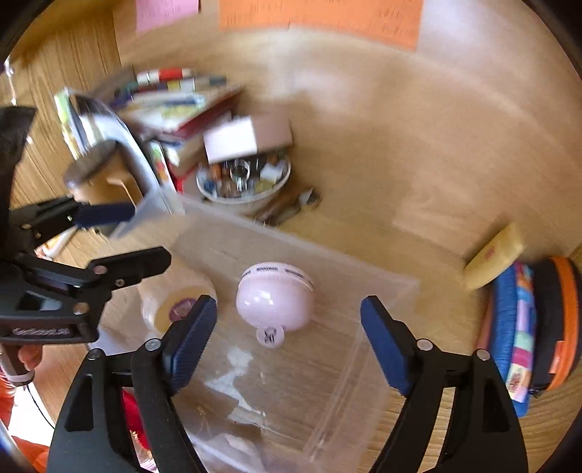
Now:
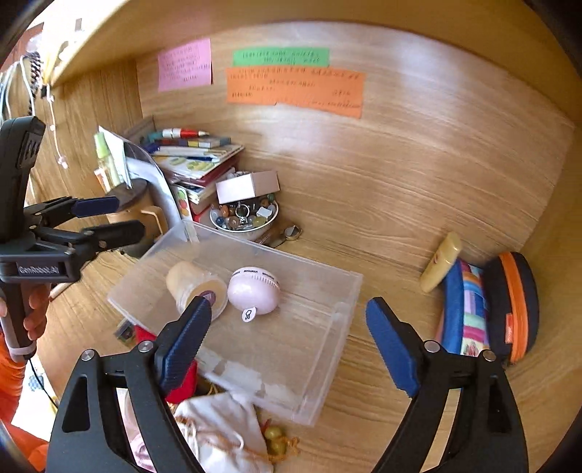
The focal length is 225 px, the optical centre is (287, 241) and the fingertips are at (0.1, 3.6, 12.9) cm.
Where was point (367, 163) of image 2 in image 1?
[418, 114]
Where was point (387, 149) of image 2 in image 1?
[449, 99]
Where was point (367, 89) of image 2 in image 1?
[427, 10]
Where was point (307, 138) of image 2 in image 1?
[334, 74]
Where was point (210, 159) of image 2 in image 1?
[194, 102]
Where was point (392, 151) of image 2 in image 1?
[456, 102]
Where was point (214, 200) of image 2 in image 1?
[201, 159]
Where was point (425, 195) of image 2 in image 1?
[488, 169]
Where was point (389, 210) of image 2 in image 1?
[440, 180]
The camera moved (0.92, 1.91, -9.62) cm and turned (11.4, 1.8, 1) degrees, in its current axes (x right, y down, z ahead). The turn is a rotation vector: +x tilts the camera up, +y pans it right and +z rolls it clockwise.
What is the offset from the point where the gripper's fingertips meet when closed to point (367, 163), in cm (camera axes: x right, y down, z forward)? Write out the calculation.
Match in image 1: (418, 114)
Lens distortion: too large to triangulate
Depth by eye: about 28.1 cm
Right of the camera: about 10.9 cm
Down from the camera: about -10.8 cm
From the fingertips = (right, down, depth) - fingertips = (10.9, -10.8, 28.1) - (0.1, 3.6, 12.9) = (10.8, -14.4, 15.2) cm
Would the fingertips close on that exact spot? no
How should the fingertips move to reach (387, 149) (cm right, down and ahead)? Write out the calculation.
Match in image 1: (449, 99)
Lens distortion: too large to triangulate
Depth by eye: about 25.5 cm
Right of the camera: about 13.1 cm
Down from the camera: about -12.1 cm
From the fingertips = (right, down, depth) - fingertips = (13.1, -12.1, 25.5) - (0.1, 3.6, 12.9) = (13.0, -15.7, 12.6) cm
Would the fingertips close on that exact spot? no
